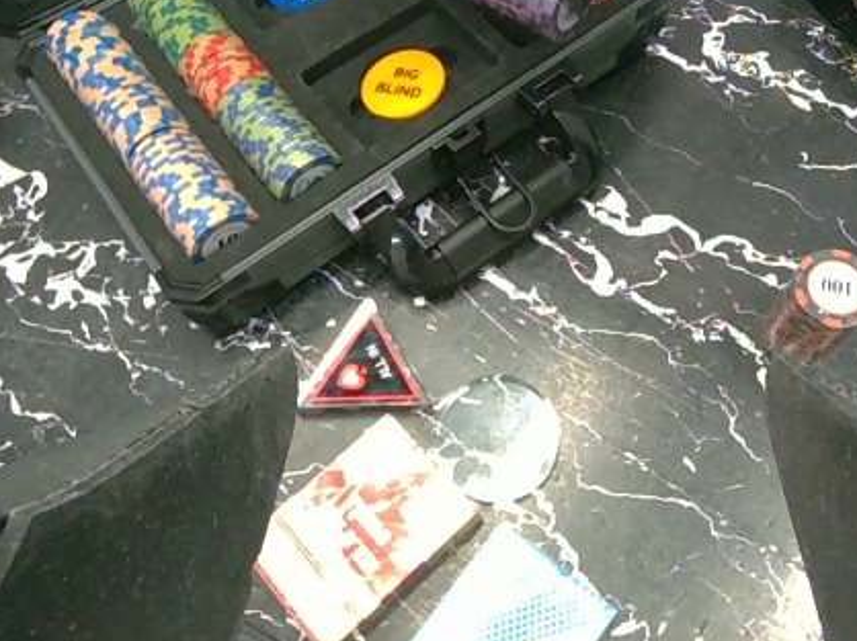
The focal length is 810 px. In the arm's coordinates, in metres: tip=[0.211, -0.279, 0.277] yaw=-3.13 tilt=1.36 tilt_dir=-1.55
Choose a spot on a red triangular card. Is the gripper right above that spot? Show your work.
Red triangular card: at (361, 373)
Going straight down, the gripper lands at: (533, 563)
Gap right in the image ≈ -0.090 m
Gap up in the image ≈ 0.094 m
Image right, in the arm's axes = (cos(yaw), sin(yaw)) = (cos(-3.13), sin(-3.13)) = (-1.000, -0.012)
Image up, in the arm's axes = (-sin(yaw), cos(yaw)) = (0.012, -1.000)
Move = gap right × image right + gap up × image up = -0.090 × (-1.000, -0.012) + 0.094 × (0.012, -1.000) = (0.091, -0.093) m
New position = tip + move = (0.211, -0.279) + (0.091, -0.093) = (0.302, -0.372) m
Distance to move = √(0.091² + (-0.093)²) = 0.130 m
Lined up (within 0.02 m)? 0.130 ≥ 0.02, so no
